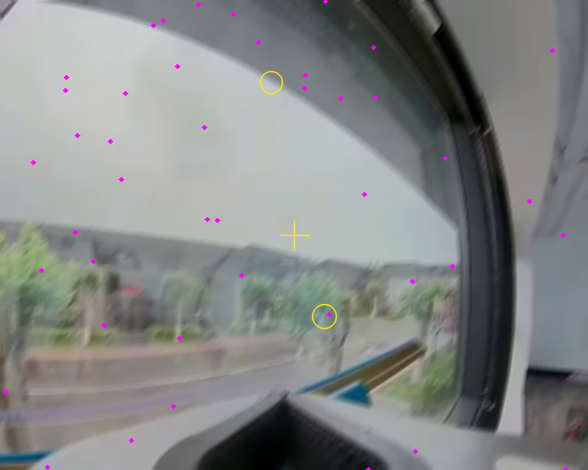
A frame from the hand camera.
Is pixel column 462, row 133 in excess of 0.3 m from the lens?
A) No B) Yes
B
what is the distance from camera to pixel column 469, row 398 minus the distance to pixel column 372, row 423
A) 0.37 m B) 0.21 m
A
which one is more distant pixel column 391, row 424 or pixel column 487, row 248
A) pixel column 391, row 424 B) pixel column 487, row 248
B
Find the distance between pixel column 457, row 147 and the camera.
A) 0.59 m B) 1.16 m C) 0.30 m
A
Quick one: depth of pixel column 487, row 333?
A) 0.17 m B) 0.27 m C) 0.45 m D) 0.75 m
C
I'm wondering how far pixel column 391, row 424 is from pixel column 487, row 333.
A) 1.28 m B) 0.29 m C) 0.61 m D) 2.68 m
C
